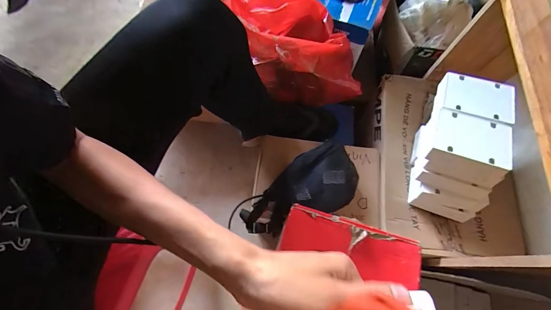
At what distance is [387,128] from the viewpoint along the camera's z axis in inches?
29.62

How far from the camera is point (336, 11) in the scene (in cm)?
75.7

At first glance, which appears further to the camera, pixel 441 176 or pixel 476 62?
pixel 476 62

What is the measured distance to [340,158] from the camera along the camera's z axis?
2.075ft

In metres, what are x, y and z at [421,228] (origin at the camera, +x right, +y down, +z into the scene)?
(0.337, 0.169, 0.640)

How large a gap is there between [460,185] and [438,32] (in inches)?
18.34

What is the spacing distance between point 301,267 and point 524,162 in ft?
2.41

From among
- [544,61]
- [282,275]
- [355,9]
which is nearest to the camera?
[282,275]

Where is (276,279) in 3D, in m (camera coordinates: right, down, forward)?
(0.001, 0.100, 0.222)

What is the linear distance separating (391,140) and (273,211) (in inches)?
14.89

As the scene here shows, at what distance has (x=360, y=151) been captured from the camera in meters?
0.71

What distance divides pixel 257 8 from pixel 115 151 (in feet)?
1.76

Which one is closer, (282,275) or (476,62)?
(282,275)

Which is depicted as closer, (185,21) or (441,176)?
(185,21)

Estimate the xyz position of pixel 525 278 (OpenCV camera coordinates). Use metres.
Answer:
(0.491, 0.244, 0.545)

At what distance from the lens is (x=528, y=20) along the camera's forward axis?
21.40 inches

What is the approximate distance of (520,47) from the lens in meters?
0.48

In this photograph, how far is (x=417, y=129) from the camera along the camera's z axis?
2.553ft

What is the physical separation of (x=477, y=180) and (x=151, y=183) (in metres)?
0.59

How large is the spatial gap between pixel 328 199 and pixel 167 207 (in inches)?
15.86

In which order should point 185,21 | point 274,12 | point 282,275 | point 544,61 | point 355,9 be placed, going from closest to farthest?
point 282,275 → point 185,21 → point 544,61 → point 274,12 → point 355,9

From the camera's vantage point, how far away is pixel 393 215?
2.141 ft

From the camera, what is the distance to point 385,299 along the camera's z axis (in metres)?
0.20
